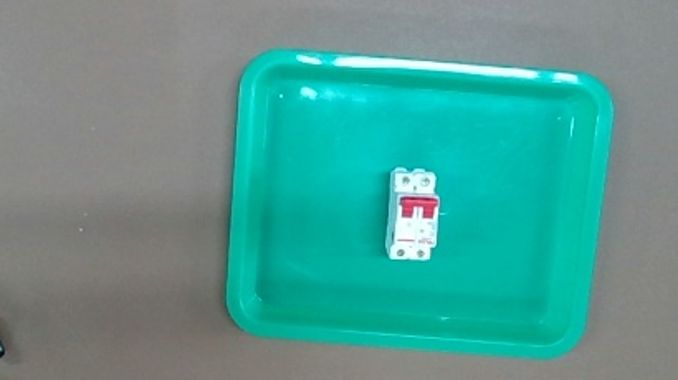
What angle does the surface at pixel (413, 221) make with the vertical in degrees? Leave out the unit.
84
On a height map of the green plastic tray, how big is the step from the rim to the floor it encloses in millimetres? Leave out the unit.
23
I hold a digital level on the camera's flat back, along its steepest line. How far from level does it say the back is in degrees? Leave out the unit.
7
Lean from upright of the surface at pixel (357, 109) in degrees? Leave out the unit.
90
